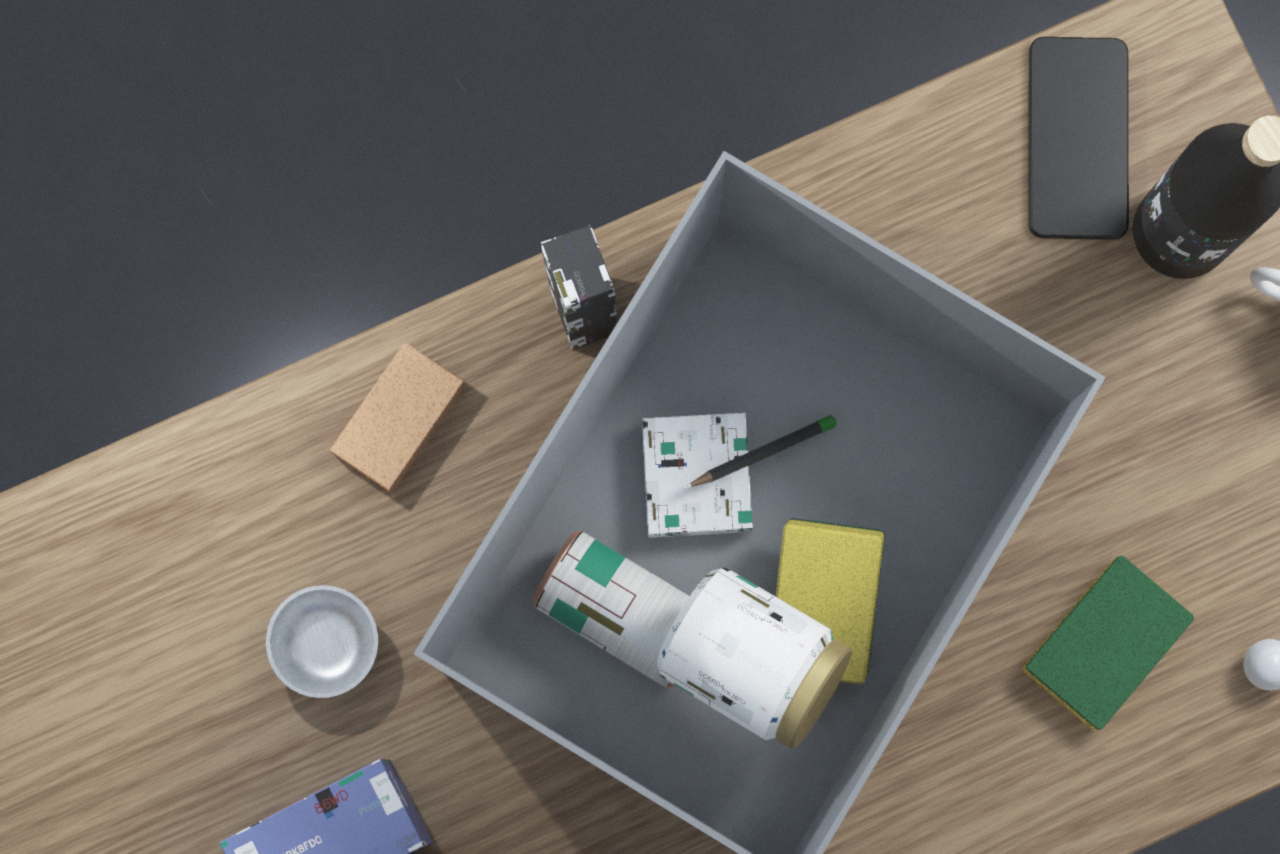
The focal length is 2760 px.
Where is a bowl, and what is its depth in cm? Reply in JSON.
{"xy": [322, 641], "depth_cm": 205.3}
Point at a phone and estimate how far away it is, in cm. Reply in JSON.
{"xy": [1078, 138], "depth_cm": 209.4}
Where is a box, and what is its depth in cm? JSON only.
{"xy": [686, 461], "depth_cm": 204.1}
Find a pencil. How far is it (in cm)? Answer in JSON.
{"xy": [765, 451], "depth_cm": 204.1}
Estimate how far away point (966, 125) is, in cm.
210.4
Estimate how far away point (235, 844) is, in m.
1.959
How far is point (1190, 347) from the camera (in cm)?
208.2
